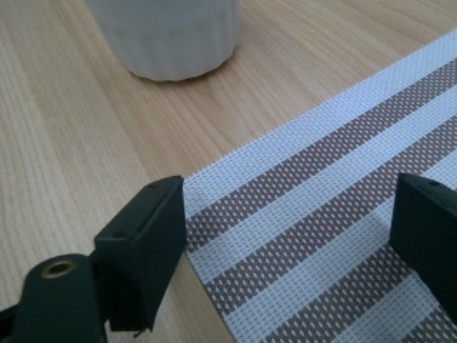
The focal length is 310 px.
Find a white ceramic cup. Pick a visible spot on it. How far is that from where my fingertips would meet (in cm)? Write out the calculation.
Where the fingertips would meet: pixel (286, 195), depth ~ 11.2 cm
White ceramic cup: pixel (170, 37), depth ~ 11.9 cm
Ahead = object depth - fingertip depth = 11.9 - 11.2 = 0.7 cm
Right of the fingertips ~ -4.4 cm
Down from the fingertips ~ -6.0 cm
Straight-line distance = sqrt(ahead**2 + right**2 + down**2) = sqrt(0.7**2 + (-4.4)**2 + (-6.0)**2) = 7.5 cm
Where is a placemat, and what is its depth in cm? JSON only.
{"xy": [453, 119], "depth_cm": 13.1}
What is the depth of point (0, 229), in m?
0.108
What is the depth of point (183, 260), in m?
0.102
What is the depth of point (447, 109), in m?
0.133
